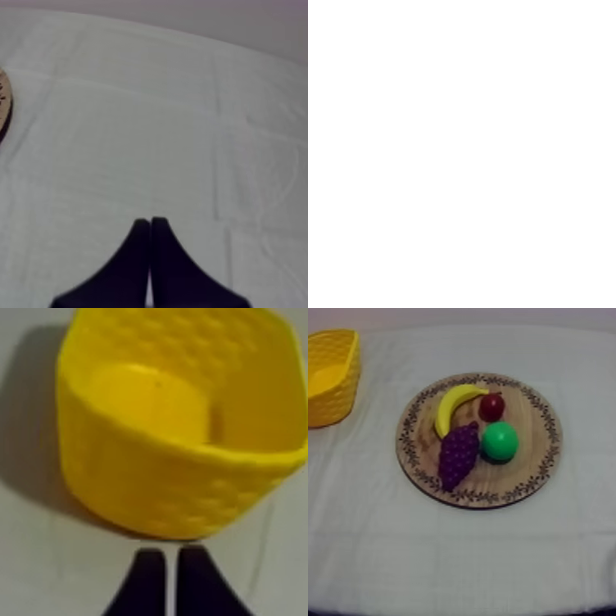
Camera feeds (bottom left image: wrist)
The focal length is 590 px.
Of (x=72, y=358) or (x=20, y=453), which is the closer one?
(x=72, y=358)

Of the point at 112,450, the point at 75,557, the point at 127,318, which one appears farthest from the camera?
the point at 127,318

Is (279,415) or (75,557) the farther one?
(279,415)

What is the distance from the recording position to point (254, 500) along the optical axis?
415 mm

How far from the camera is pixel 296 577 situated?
1.553ft

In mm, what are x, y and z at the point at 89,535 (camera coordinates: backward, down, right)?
(-432, 54, -48)

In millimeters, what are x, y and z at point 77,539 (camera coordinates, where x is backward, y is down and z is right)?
(-426, 56, -56)

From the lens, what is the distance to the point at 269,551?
0.48 meters

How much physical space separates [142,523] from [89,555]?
4.5 centimetres

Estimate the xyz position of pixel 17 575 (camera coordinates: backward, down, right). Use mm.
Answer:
(-388, 77, -92)

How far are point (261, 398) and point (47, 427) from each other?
18.9cm

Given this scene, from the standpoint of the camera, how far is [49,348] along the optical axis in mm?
566

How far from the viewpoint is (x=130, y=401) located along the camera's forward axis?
21.66 inches

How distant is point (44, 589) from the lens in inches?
15.25

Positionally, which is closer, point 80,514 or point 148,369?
point 80,514

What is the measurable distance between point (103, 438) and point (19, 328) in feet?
0.86

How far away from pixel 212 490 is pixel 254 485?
0.03m

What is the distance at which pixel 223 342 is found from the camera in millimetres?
557

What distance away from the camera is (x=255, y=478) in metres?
0.38

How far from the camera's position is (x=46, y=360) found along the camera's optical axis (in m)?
0.55

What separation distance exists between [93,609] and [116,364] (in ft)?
0.86

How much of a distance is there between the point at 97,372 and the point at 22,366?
0.07 metres

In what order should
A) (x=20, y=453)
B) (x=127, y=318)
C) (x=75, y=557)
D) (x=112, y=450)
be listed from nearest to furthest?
(x=112, y=450), (x=75, y=557), (x=20, y=453), (x=127, y=318)
